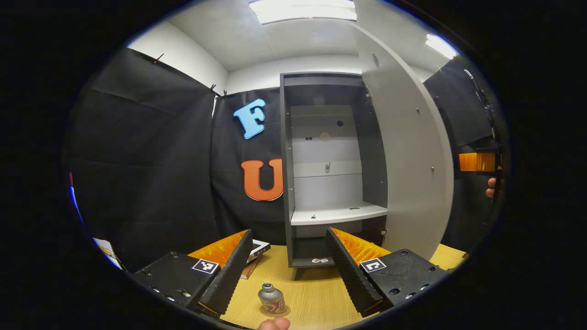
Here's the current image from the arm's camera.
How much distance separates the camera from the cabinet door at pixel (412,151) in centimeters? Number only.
28.6
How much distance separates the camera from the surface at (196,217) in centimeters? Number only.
72.7
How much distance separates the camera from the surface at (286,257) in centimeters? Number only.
62.3
